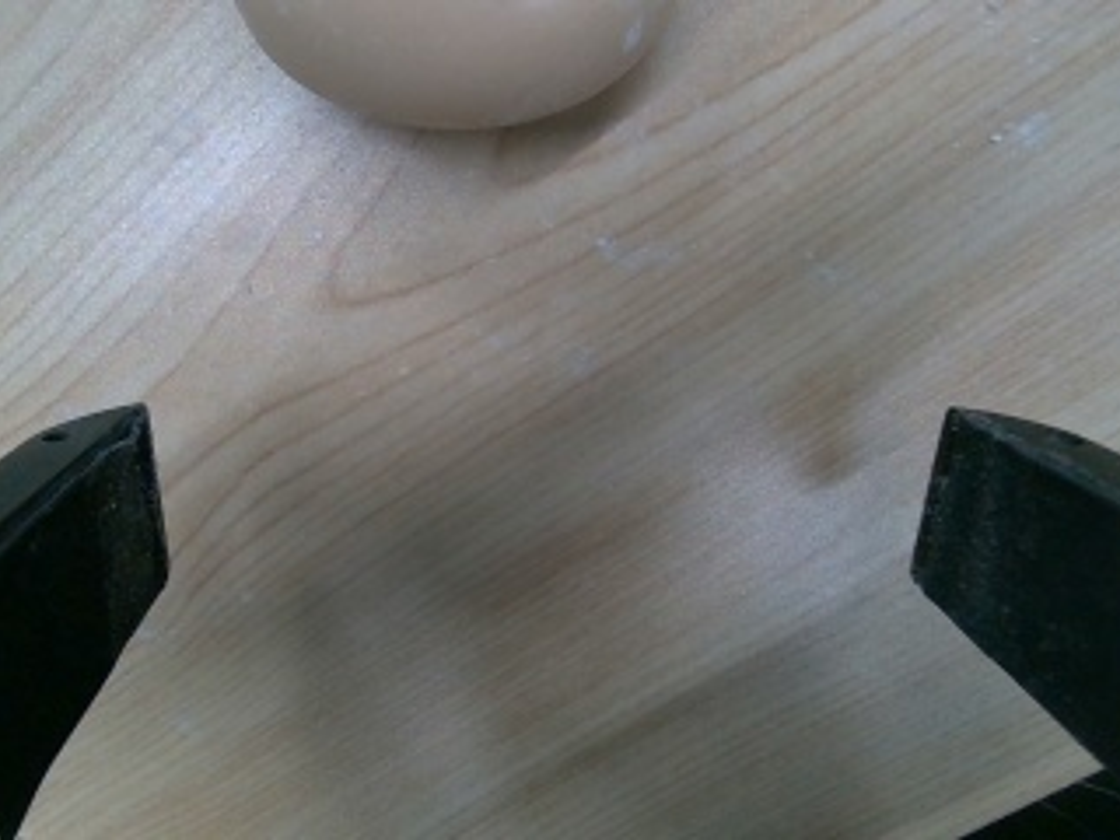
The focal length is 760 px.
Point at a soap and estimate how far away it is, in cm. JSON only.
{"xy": [460, 54], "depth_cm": 7.8}
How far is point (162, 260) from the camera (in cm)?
10.8
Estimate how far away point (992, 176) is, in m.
0.097
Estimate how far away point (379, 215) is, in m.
0.104
